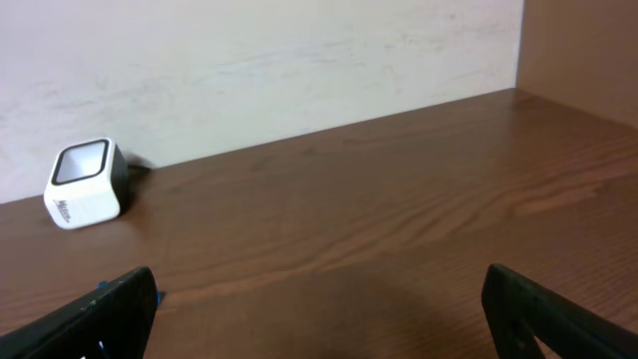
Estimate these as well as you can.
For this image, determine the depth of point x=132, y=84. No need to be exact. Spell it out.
twenty-one inches
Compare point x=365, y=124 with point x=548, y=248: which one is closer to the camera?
point x=548, y=248
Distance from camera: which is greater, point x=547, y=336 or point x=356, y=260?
point x=356, y=260
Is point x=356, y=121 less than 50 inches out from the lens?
yes
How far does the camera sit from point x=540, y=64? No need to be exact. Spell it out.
twenty-three inches
